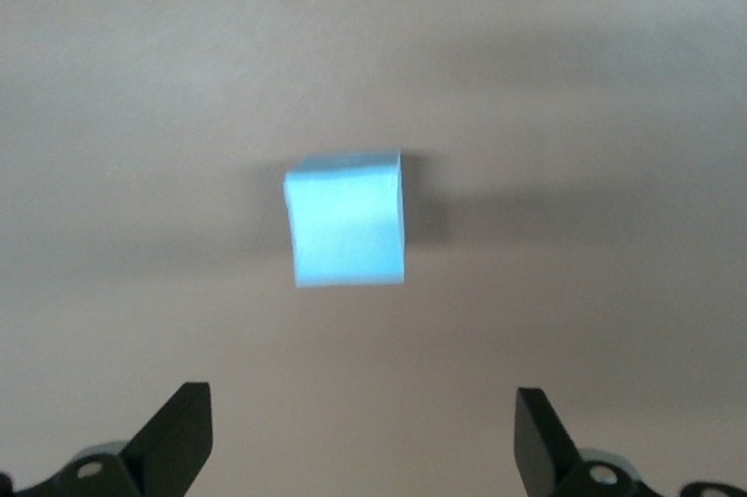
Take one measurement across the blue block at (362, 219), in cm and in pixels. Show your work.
Real size ≈ 5.9 cm
Endpoints: (290, 224), (403, 217)
Size in the image = sqrt((403 - 290)^2 + (224 - 217)^2) = 113 px
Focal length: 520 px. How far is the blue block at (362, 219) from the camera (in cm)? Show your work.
Distance = focal length * real size / size in the image = 520 * 5.9 / 113 = 27.2 cm
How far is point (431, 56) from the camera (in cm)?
30.0
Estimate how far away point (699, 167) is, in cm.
31.7
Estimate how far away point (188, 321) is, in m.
0.350
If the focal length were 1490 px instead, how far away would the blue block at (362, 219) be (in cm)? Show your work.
Distance = focal length * real size / size in the image = 1490 * 5.9 / 113 = 77.8 cm
